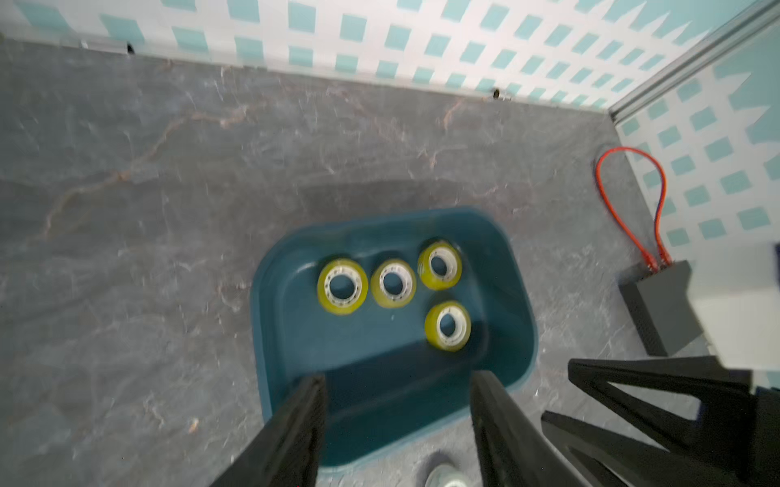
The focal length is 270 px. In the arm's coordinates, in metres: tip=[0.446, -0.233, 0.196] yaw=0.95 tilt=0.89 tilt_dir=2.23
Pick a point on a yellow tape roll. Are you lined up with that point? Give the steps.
Yellow tape roll: pixel (437, 281)
Where the gripper would land if lowered straight down: (327, 363)
Error right in the picture: about 0.110 m
Error up in the picture: about 0.078 m
Picture right, in the arm's axes = (cos(yaw), sin(yaw)) = (cos(0.95), sin(0.95)) = (0.582, 0.813)
Picture up, in the arm's axes = (-sin(yaw), cos(yaw)) = (-0.813, 0.582)
Move = error right * picture right + error up * picture up = 0.110 * (0.582, 0.813) + 0.078 * (-0.813, 0.582) = (0.001, 0.135) m
New position = tip + move = (0.446, -0.233) + (0.001, 0.135) = (0.447, -0.098) m
Distance to move = sqrt(0.001^2 + 0.135^2) = 0.135 m
Lined up (within 0.02 m)? 0.135 >= 0.02, so no
